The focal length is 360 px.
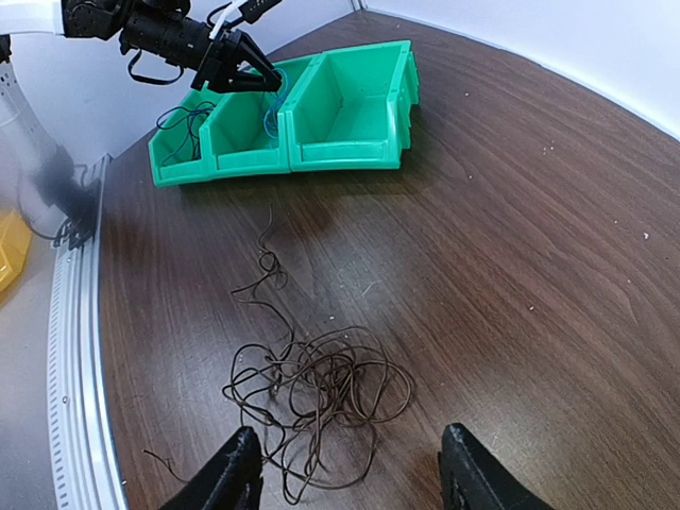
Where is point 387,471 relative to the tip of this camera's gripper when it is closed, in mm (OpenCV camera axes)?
(27, 97, 125)

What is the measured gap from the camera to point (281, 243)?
0.366 metres

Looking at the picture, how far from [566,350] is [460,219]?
0.489ft

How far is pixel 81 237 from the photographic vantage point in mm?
519

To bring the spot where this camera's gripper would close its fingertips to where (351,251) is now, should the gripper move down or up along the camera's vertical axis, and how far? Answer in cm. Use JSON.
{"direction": "up", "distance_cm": 5.6}

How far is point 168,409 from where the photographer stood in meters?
0.294

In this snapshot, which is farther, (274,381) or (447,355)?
(274,381)

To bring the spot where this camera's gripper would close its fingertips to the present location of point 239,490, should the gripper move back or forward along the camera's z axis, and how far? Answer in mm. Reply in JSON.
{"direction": "back", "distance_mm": 20}

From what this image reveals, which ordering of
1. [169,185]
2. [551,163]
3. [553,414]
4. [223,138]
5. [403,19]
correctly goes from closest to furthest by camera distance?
[553,414]
[551,163]
[223,138]
[169,185]
[403,19]

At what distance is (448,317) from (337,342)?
9.1 centimetres

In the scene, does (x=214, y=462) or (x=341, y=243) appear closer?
(x=214, y=462)

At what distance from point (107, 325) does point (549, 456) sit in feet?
1.586

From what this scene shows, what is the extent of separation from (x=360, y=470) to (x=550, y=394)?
0.472 feet

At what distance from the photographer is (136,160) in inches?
24.61

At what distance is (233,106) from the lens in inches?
17.43

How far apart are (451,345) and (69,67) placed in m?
0.867

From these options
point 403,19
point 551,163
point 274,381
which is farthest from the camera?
point 403,19

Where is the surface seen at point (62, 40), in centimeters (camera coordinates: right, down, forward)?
(-59.2, -44.3, 49.8)

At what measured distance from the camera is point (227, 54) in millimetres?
346

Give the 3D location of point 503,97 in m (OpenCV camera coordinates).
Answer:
(0.199, -0.196, 0.397)

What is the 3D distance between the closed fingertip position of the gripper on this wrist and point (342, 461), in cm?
16.8

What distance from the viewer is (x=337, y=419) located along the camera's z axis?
25.0 cm

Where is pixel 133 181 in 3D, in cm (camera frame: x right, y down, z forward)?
(-38.9, -13.1, 57.6)

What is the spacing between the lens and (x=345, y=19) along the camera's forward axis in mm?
710

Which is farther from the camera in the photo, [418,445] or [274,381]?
[274,381]

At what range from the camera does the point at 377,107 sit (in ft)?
1.473

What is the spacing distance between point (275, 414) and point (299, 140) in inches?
10.72
